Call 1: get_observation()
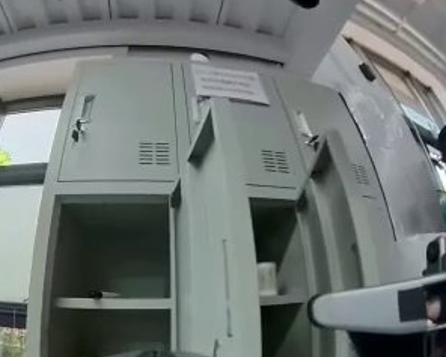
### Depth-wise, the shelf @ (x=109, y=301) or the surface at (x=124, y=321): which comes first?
The shelf @ (x=109, y=301).

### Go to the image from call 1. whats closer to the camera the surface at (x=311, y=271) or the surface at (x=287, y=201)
The surface at (x=311, y=271).

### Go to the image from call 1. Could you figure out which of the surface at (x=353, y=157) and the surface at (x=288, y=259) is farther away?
The surface at (x=353, y=157).

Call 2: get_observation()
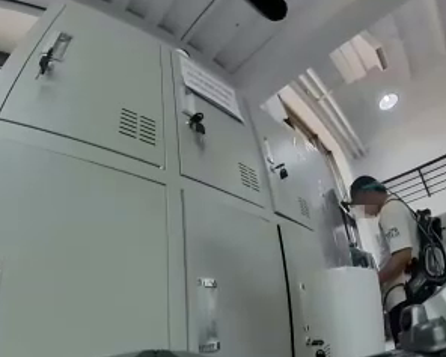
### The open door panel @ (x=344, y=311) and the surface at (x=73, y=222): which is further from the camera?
The open door panel @ (x=344, y=311).

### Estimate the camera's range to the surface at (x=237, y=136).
62.8 centimeters.

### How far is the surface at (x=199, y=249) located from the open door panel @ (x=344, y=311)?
62.1 centimeters.

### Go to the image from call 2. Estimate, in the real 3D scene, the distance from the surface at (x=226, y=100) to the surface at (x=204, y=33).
131.8 centimeters.

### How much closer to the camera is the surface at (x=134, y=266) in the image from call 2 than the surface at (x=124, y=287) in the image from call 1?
28.9 centimeters.

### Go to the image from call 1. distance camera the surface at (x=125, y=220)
52.3 centimeters.

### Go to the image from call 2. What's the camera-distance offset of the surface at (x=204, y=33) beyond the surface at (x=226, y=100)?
98.9 centimeters.

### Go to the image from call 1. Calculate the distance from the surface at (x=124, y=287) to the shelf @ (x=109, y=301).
25.4 centimeters.

